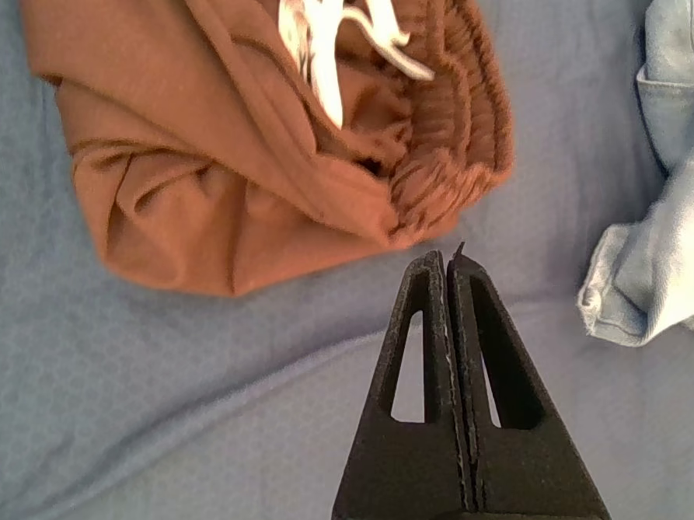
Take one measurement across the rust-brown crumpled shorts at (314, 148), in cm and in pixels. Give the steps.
Actual size ~ 21.4 cm
Edge pixels: (68, 148), (513, 148)
Size in the image = 513 - 68 = 445 px
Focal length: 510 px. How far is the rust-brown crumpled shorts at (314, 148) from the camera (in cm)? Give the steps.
Depth = focal length * actual size / size in the image = 510 * 21.4 / 445 = 24.5 cm
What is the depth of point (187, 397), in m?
0.27
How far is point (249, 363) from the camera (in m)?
0.28
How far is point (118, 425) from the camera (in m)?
0.25
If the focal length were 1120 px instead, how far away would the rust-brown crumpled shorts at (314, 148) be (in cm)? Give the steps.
Depth = focal length * actual size / size in the image = 1120 * 21.4 / 445 = 53.9 cm
